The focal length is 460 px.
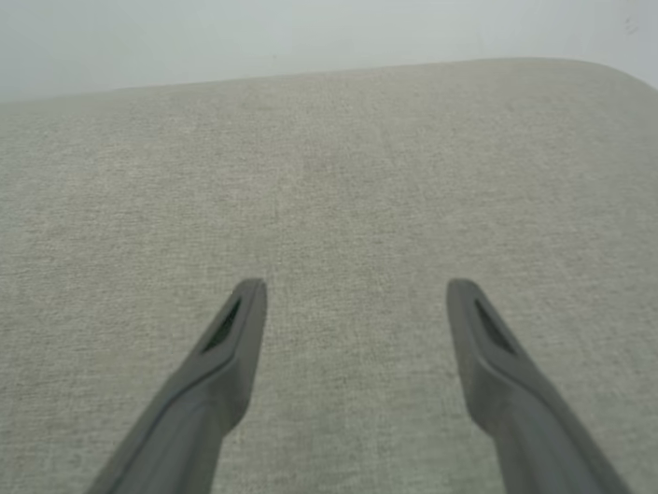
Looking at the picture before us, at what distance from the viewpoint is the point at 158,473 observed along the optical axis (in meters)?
0.064

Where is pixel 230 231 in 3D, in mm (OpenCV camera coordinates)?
(-45, -7, 215)

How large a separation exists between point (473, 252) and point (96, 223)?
178mm

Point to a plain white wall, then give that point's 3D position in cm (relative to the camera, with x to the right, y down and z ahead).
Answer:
(128, 0), at (-21.2, -26.0, 50.1)

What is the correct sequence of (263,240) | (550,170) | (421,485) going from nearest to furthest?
1. (421,485)
2. (263,240)
3. (550,170)

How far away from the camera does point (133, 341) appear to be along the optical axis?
0.564ft

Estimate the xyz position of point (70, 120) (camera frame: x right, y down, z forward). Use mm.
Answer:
(-180, -88, 330)

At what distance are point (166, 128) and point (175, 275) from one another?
0.485ft

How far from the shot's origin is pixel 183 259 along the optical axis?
0.663 feet

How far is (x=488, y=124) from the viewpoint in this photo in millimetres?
287

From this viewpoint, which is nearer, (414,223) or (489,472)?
(489,472)

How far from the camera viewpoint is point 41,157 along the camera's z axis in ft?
0.931

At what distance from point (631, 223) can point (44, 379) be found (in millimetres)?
256

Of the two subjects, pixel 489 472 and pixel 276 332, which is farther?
pixel 276 332

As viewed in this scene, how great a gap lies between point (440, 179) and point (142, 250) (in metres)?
0.150

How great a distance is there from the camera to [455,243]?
0.203 meters

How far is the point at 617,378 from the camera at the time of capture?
6.01 inches

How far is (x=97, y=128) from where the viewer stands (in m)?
0.314
